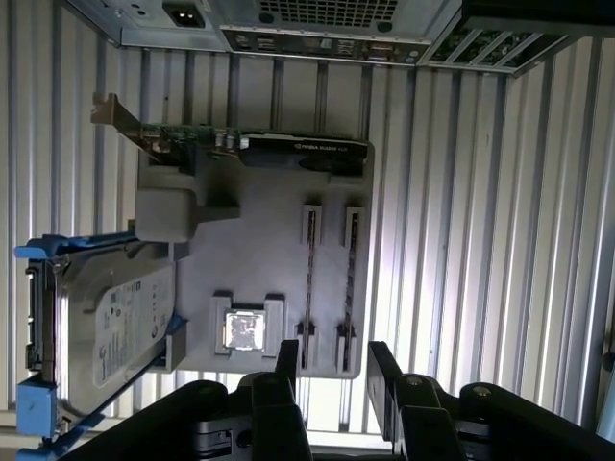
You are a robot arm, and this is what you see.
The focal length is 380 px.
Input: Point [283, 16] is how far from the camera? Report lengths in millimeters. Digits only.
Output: 255
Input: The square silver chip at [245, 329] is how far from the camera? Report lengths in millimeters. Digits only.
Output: 332
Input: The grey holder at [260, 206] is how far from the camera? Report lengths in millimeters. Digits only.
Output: 332
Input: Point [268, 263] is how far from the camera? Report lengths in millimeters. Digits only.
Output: 336
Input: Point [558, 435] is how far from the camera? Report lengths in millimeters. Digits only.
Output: 86
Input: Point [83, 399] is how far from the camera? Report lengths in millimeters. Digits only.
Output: 213
